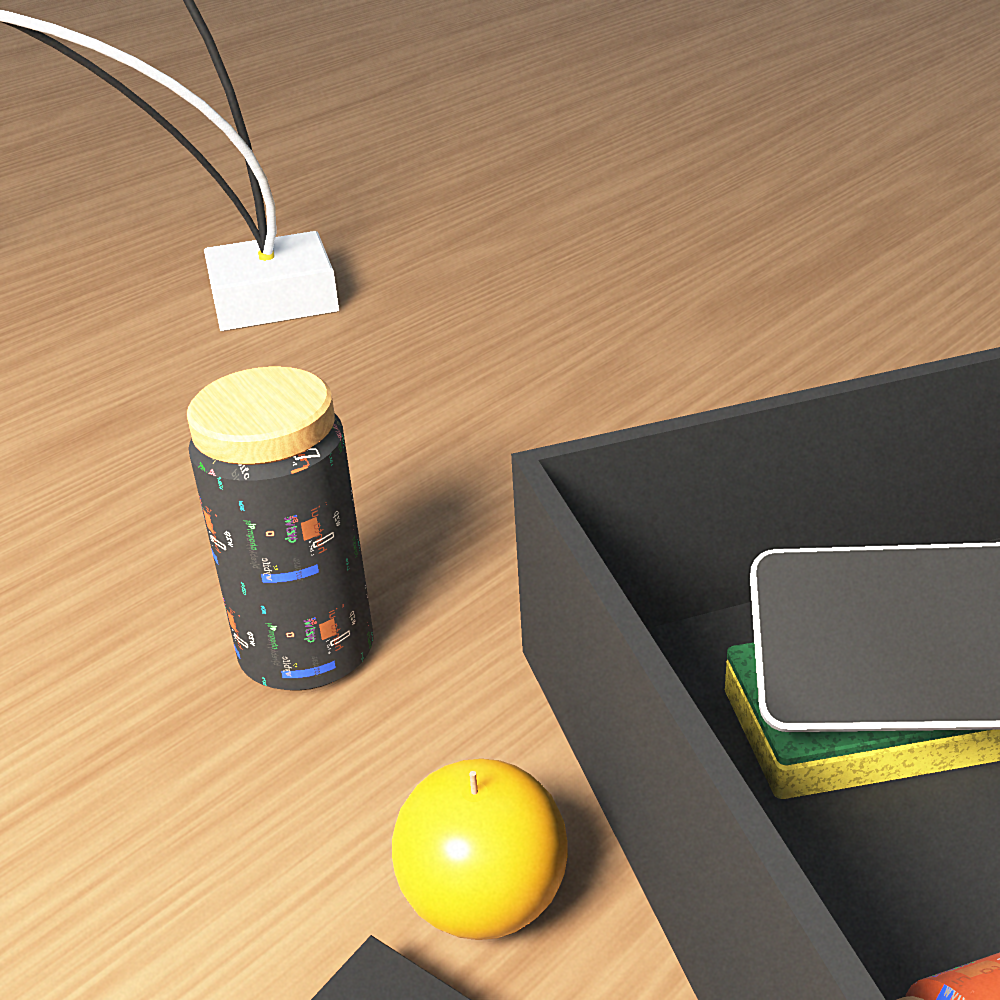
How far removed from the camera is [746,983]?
1.340 feet

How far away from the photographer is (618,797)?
1.682ft

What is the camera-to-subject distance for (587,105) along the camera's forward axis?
1344mm

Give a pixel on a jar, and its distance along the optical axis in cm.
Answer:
(282, 525), 55.2 cm

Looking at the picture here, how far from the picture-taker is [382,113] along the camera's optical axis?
4.460 ft

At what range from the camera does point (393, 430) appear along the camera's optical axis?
81.4cm

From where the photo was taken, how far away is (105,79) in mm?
826

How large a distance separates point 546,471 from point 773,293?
454 millimetres

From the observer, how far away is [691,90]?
136.7 cm

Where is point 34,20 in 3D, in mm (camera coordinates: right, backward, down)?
(-291, -774, -300)

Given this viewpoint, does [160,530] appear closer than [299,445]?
No

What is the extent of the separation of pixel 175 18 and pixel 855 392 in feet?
4.837

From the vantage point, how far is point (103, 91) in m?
1.486

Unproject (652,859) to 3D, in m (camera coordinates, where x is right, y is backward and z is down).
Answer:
(0.060, -0.484, 0.140)

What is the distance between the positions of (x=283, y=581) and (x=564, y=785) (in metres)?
0.158

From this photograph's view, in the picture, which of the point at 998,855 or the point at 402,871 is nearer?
the point at 402,871

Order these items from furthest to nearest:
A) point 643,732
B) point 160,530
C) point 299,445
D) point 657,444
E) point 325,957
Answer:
point 160,530 → point 657,444 → point 299,445 → point 325,957 → point 643,732

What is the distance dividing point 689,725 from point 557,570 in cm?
12.5
